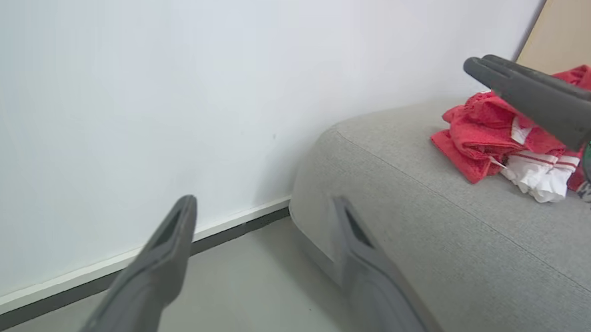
depth of the point at (364, 295)
Estimated at 78 mm.
How far off is the point at (47, 84) from whoever took this picture?
Its depth is about 352 mm.
Nearer to camera: the point at (471, 130), or the point at (356, 57)?
The point at (471, 130) is the nearer one.
Distance of the point at (37, 272) from the lens?
Its depth is about 427 mm.
In this image, which is closer: the point at (544, 16) or the point at (24, 311)?
The nearer one is the point at (24, 311).
how far away is the point at (24, 311) from the point at (37, 272)
It's about 74 mm.
